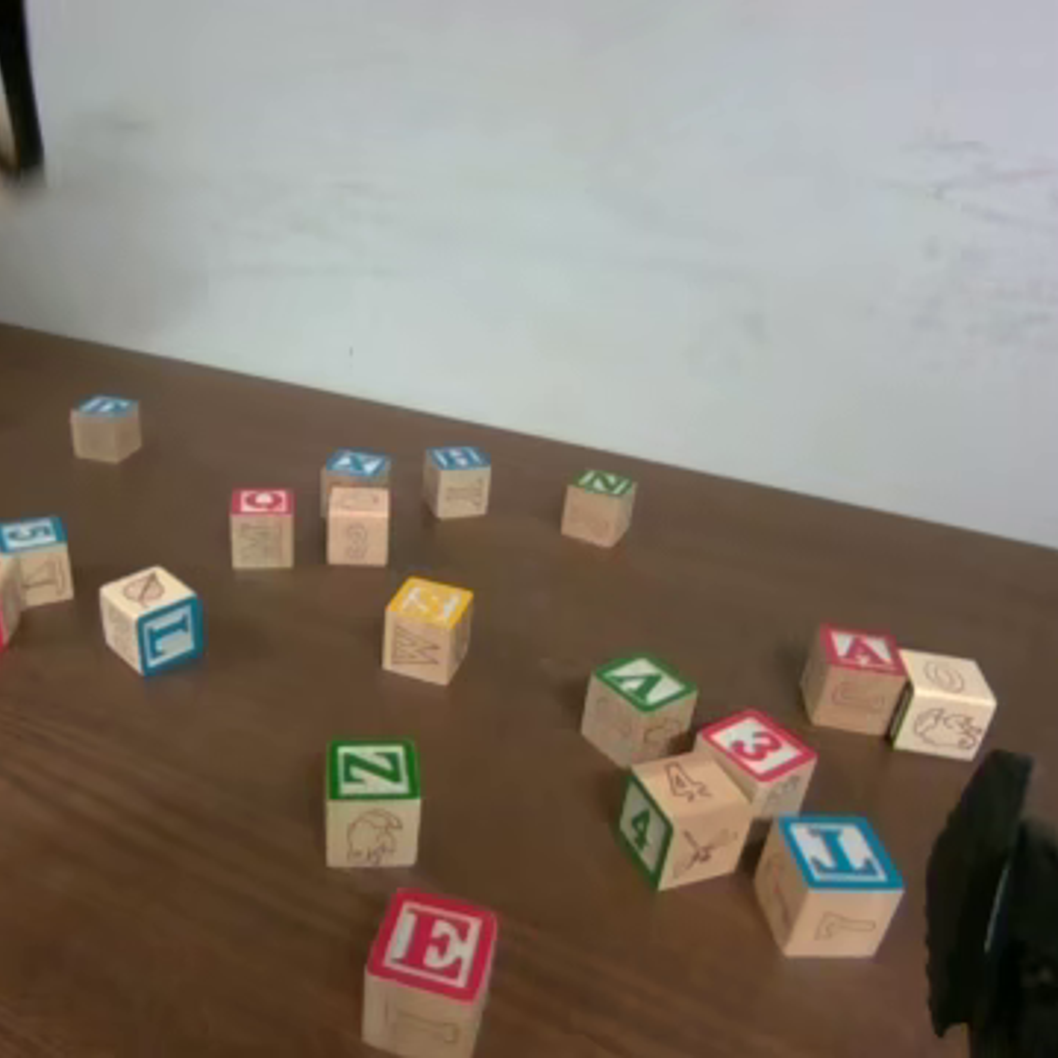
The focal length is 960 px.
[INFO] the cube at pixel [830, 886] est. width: 0.042 m
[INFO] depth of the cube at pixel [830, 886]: 0.283 m
